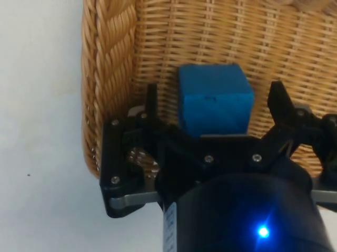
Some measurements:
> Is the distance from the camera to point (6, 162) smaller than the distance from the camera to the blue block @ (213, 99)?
No.
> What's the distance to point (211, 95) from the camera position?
About 221 mm from the camera.
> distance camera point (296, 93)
282 mm from the camera.
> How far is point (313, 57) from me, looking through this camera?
That's 265 mm.
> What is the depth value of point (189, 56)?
It's 259 mm away.
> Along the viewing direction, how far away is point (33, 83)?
Somewhere near 284 mm.
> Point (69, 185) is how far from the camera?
That's 358 mm.
